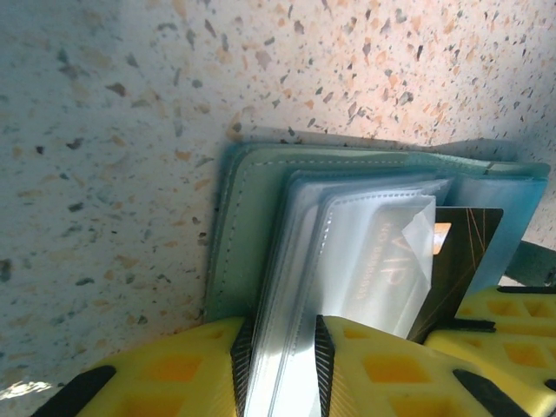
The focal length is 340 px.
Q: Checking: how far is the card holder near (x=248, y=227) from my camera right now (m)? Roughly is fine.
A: 0.08 m
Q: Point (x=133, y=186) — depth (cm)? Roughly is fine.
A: 6 cm
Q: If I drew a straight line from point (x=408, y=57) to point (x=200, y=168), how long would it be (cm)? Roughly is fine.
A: 6 cm
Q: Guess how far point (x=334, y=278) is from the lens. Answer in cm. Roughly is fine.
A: 9 cm
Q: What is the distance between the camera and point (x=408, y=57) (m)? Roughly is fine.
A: 0.09 m
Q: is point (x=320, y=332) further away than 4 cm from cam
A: Yes
